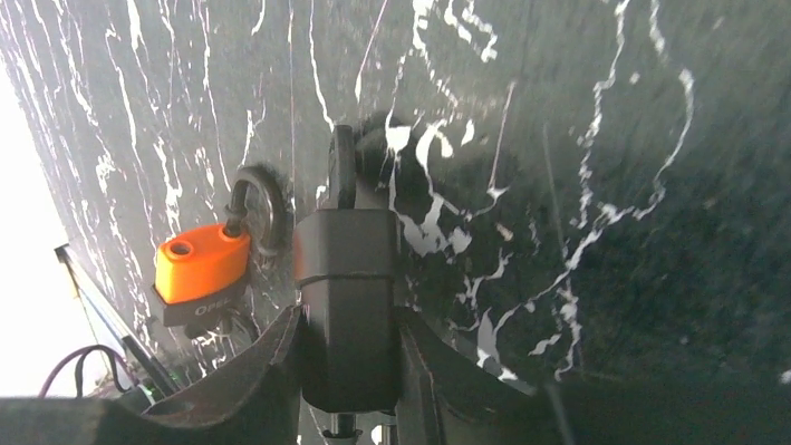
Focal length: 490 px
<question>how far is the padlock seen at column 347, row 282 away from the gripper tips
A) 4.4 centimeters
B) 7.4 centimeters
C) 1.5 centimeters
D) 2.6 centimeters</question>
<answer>D)</answer>
